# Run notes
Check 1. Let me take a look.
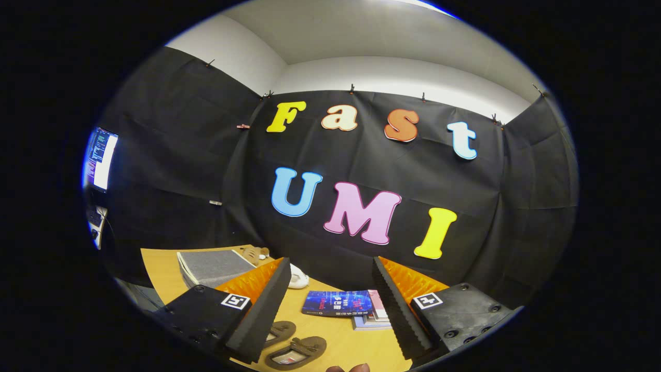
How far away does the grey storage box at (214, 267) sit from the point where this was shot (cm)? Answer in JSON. {"value_cm": 40.5}
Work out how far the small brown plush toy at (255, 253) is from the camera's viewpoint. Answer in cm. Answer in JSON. {"value_cm": 82.6}
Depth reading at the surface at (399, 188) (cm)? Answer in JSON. {"value_cm": 81.3}
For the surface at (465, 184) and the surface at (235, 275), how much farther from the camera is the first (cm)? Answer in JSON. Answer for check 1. {"value_cm": 29.4}
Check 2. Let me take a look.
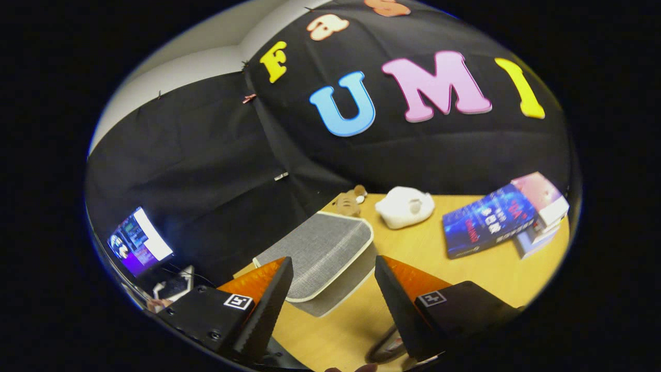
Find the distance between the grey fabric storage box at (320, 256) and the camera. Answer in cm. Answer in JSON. {"value_cm": 31.6}
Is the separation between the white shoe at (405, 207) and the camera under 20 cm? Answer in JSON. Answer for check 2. {"value": false}
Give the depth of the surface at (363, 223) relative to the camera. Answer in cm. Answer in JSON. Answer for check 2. {"value_cm": 36.7}
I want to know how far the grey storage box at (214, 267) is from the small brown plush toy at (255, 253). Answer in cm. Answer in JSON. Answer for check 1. {"value_cm": 44.1}
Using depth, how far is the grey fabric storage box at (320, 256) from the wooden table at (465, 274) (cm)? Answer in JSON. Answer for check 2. {"value_cm": 34.2}
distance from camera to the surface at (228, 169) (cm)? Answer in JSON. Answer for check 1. {"value_cm": 116.4}
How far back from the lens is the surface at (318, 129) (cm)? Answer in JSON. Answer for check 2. {"value_cm": 87.1}
